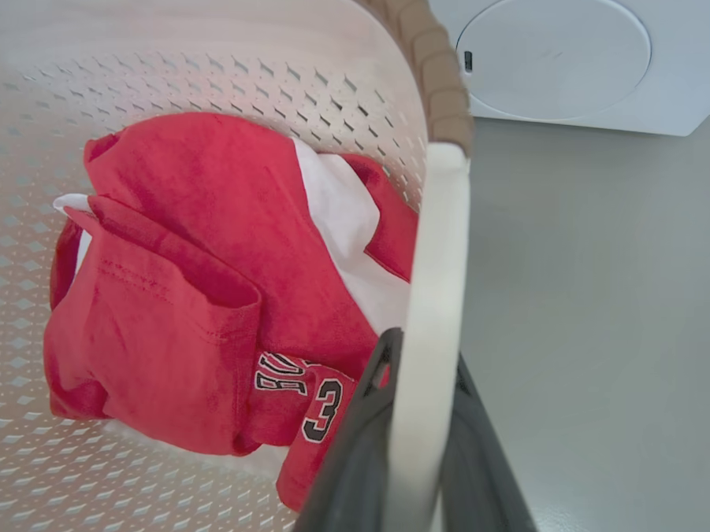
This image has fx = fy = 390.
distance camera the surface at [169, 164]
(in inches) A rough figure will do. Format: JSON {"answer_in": 8}
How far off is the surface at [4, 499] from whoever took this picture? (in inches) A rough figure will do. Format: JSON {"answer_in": 8}
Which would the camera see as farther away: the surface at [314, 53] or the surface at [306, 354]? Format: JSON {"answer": "surface at [306, 354]"}
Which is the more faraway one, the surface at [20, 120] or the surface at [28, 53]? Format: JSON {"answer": "surface at [20, 120]"}
